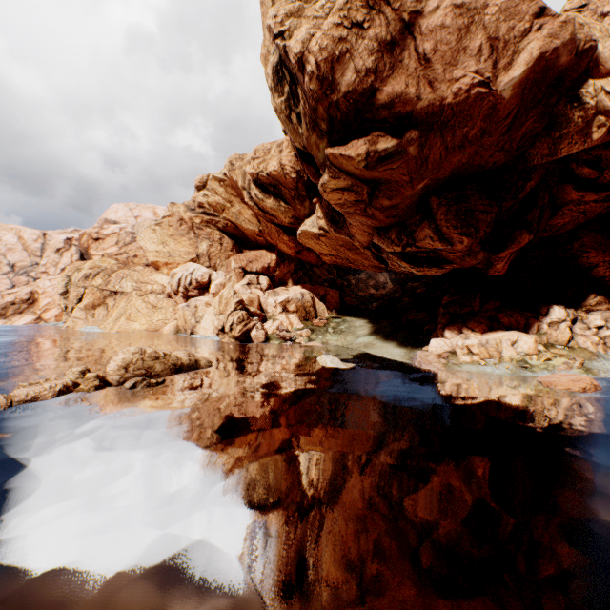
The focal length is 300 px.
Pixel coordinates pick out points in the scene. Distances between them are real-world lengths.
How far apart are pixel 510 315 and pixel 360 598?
36041mm

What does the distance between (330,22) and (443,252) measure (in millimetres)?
22323

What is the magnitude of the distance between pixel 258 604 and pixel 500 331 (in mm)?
35668

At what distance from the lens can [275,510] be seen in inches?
397

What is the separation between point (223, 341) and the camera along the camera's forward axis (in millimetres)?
46562

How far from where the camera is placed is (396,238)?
33.0 m

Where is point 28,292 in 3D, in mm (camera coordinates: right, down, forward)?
(-64228, -2985, 70750)

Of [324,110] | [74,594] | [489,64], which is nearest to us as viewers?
[74,594]

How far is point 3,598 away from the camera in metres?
7.01

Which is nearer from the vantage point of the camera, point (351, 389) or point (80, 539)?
point (80, 539)

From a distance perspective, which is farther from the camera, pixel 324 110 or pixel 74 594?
pixel 324 110

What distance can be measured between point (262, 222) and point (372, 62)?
36.2 metres

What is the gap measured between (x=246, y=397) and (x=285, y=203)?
33896mm

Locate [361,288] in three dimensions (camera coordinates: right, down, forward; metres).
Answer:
(14.17, -4.17, 76.19)

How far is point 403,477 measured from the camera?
12055mm

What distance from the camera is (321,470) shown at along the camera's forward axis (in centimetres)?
1245

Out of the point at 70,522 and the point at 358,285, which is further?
the point at 358,285

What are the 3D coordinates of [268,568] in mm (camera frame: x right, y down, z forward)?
(-953, 6842, 7918)

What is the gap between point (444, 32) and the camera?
65.7ft

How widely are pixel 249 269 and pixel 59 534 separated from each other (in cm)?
4971

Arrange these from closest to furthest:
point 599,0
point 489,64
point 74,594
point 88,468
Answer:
point 74,594 < point 88,468 < point 489,64 < point 599,0

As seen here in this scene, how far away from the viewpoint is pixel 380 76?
851 inches

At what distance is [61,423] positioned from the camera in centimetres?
1642
